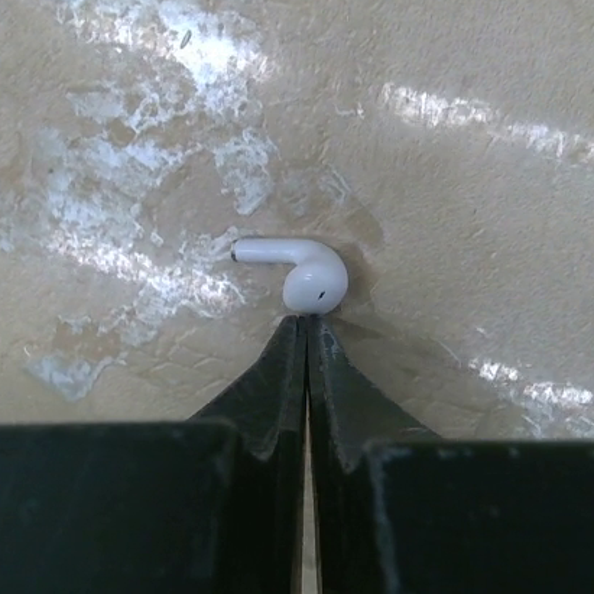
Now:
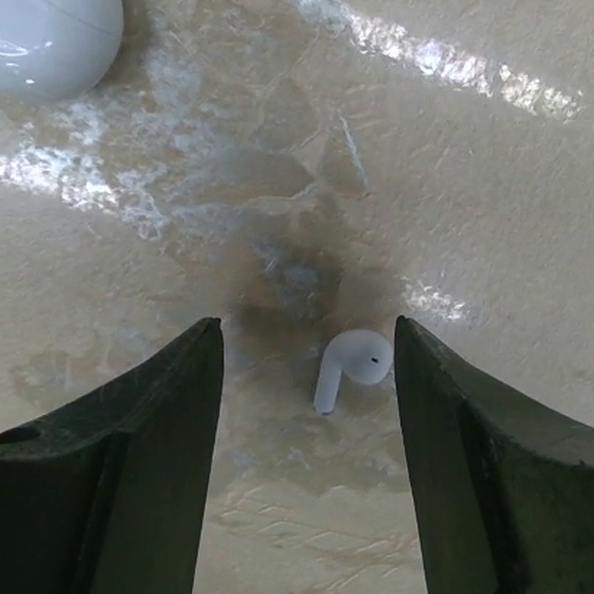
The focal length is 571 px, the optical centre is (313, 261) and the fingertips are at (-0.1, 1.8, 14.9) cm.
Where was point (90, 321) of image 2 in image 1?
[14, 122]
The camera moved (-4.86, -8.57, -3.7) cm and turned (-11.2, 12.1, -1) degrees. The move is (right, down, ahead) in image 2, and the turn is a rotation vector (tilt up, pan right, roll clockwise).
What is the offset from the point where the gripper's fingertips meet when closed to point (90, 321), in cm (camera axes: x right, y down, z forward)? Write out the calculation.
In image 1: (14, 122)
Lens distortion: small
Without the rotation = (14, 122) rotated by (11.2, -12.1, 1) degrees = (-192, -46)
Shift in y = -46 - 321 = -367 px
Pixels from centre = -46 - 261 = -307 px
Depth = (focal length × move down - pixels from centre × move ahead) / shift = (571 × (-8.57) - (-307) × (-3.7)) / (-367) = (-4893.47 - 1135.9) / (-367) = -6029.37 / (-367) = 16.4 cm
Right of the camera = (x - centre x) × depth / focal length = (90 - 313) × 16.4 / 571 = -6.4 cm
Down from the camera = (y - centre y) × depth / focal length = (321 - 261) × 16.4 / 571 = 1.7 cm
From the fingertips = (right, down, depth) - fingertips = (-6.4, 1.7, 16.4) - (-0.1, 1.8, 14.9) = (-6.3, -0.1, 1.5) cm
Would the fingertips close on that exact spot? no
